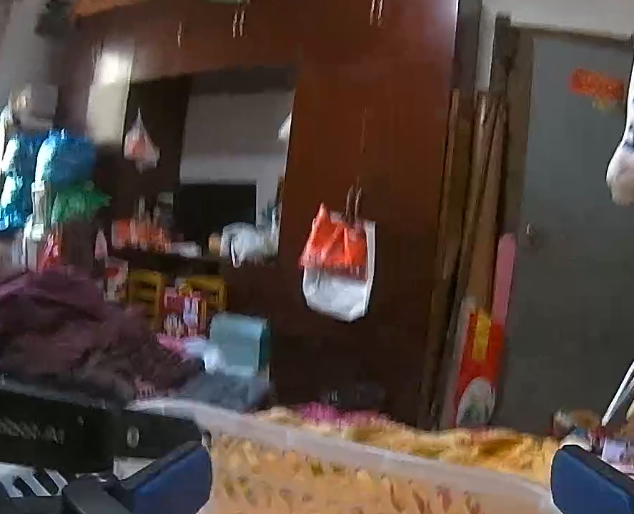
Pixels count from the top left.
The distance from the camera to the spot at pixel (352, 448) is 1.0 feet.
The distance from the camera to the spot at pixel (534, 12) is 8.3 feet.
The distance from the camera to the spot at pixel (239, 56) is 8.8 feet.
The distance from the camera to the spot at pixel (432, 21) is 7.4 feet.
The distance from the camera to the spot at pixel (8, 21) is 10.2 feet.
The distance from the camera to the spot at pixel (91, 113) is 10.5 feet.
